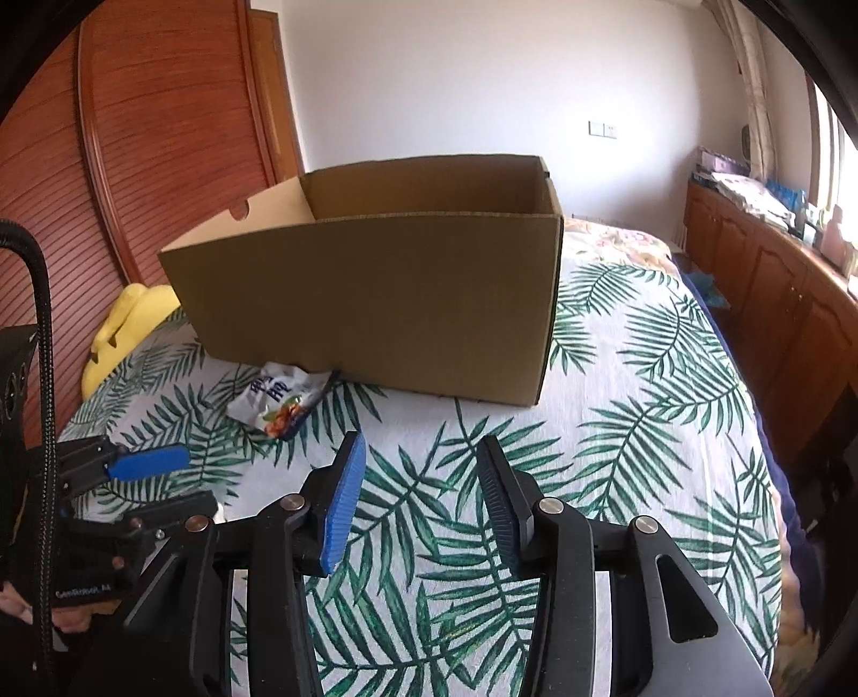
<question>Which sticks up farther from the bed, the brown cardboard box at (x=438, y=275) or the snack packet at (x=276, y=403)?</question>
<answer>The brown cardboard box.</answer>
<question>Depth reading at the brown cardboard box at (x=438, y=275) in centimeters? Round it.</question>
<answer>15 centimeters.</answer>
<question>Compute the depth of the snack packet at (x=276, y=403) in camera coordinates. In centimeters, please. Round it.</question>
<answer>20 centimeters.</answer>
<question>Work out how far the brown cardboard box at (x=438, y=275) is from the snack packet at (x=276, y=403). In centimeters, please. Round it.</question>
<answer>14 centimeters.</answer>
